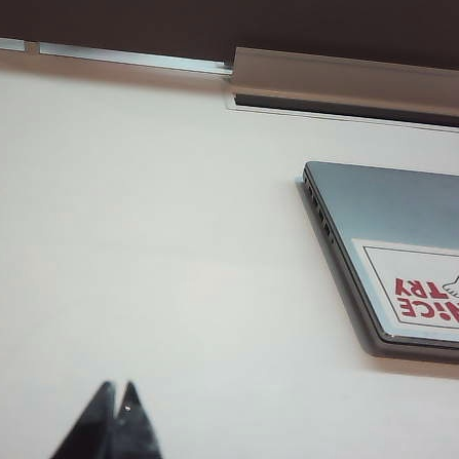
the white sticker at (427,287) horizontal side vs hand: right
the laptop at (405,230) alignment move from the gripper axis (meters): right by 0.200, down by 0.115
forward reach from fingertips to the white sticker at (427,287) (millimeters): 192
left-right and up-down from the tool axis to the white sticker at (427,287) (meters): right by 0.187, down by 0.119
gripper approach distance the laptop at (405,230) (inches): 10.2
